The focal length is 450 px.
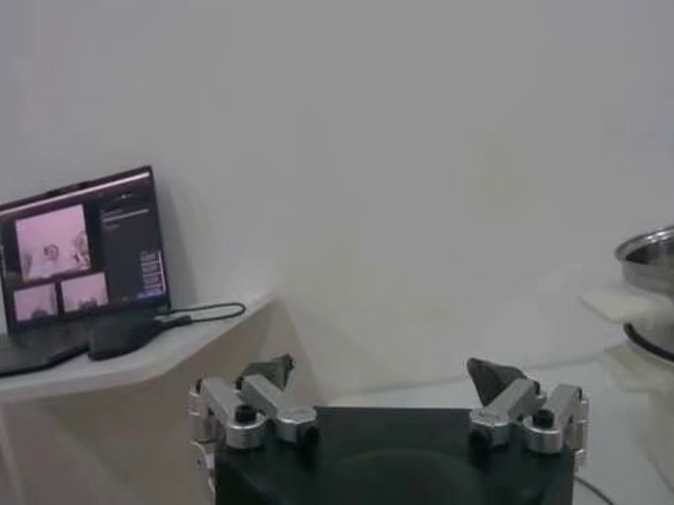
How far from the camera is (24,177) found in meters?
0.925

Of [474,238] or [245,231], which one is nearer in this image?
[474,238]

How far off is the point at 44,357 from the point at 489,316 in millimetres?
622

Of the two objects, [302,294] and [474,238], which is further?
[302,294]

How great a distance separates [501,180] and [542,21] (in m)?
0.238

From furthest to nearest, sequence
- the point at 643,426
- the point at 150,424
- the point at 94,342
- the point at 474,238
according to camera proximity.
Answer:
the point at 150,424, the point at 474,238, the point at 94,342, the point at 643,426

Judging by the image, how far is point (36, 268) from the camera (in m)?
0.887

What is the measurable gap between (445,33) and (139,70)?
54.3 cm

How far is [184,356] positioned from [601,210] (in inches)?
24.08

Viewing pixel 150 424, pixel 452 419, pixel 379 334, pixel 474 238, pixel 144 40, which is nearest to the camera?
pixel 452 419

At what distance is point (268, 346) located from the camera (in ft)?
2.687

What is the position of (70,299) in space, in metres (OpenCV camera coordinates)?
(-0.491, 0.088, 0.861)

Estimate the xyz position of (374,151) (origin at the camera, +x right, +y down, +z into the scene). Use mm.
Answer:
(62, -164, 734)

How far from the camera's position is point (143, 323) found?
0.602 metres

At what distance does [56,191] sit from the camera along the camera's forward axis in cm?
87.8

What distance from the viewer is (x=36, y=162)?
0.914 meters

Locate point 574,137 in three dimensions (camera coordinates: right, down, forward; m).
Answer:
(0.355, -0.171, 0.650)

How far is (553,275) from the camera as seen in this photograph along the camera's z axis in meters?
0.677

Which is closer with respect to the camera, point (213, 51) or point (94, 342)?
point (94, 342)

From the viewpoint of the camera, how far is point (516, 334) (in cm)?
70.1

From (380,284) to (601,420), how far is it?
0.369 metres

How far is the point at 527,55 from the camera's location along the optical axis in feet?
2.154

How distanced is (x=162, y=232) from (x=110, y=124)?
0.734 feet
